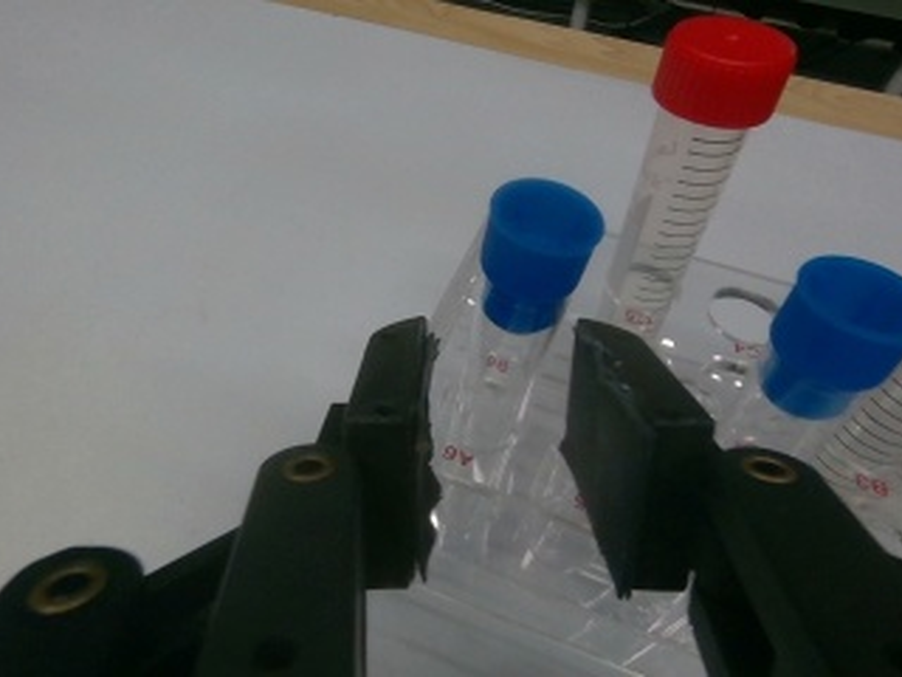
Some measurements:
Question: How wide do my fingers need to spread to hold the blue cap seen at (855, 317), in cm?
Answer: 1.6 centimetres

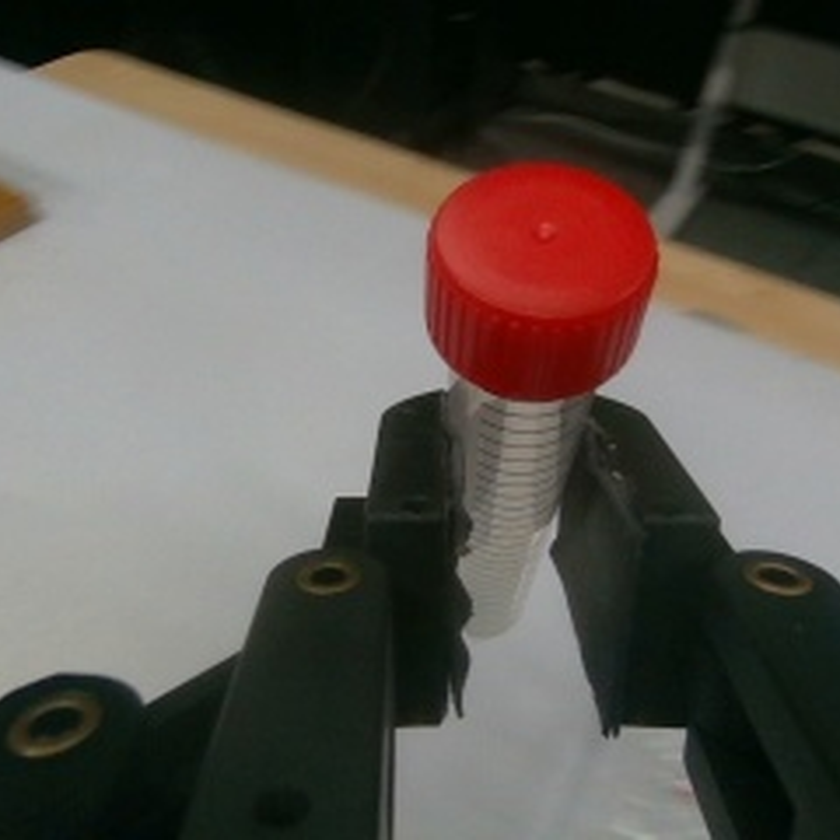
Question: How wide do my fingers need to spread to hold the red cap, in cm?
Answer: 1.7 centimetres

